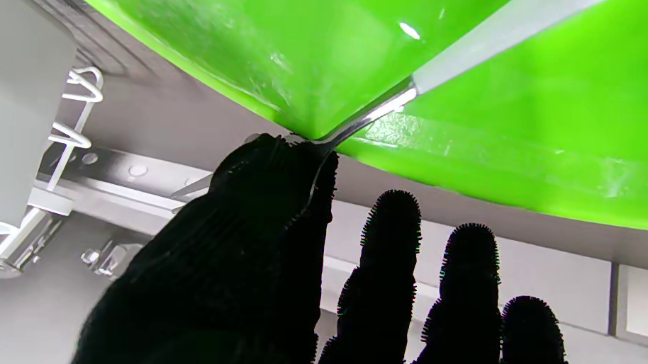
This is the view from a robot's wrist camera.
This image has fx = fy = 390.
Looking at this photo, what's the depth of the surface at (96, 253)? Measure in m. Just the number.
0.45
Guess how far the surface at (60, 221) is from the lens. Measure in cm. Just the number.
50
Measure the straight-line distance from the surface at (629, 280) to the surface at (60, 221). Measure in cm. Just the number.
60
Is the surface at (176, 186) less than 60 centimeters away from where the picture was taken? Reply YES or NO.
YES
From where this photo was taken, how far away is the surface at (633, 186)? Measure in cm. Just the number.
8
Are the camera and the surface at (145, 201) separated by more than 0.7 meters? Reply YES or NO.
NO
